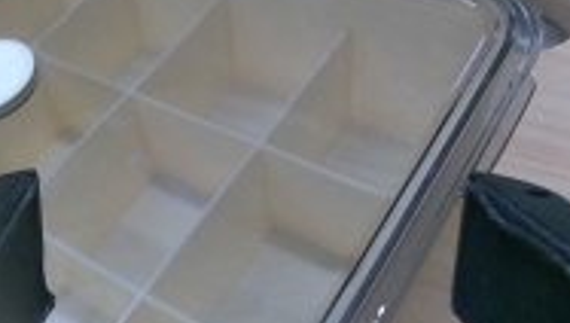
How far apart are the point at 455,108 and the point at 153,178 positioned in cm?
13.4

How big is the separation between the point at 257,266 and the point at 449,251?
0.068 m

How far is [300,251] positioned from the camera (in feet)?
0.811

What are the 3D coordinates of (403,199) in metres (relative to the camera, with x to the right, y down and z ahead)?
(0.028, 0.009, 0.166)

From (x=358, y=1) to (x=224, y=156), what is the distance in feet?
0.239

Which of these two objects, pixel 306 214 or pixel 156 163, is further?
pixel 156 163

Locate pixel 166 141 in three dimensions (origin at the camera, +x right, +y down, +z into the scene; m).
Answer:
(-0.046, -0.008, 0.252)

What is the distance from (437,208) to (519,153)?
118 mm

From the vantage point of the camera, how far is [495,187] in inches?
3.79

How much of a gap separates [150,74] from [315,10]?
6.7 centimetres

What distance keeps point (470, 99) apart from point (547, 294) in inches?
4.37

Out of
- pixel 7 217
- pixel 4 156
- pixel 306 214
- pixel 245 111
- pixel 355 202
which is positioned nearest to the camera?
pixel 7 217

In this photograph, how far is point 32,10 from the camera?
1.052ft

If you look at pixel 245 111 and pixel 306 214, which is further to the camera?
pixel 245 111

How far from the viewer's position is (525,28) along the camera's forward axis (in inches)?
7.82

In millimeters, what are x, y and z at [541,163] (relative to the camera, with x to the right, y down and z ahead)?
(95, 1, 266)

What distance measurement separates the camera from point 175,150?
25.4 cm

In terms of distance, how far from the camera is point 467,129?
18.0 cm

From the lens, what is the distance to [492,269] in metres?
0.092

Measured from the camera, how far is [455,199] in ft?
0.558

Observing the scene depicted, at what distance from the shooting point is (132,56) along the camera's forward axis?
1.033 feet

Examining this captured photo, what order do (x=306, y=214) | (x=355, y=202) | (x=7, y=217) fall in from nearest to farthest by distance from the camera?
1. (x=7, y=217)
2. (x=355, y=202)
3. (x=306, y=214)
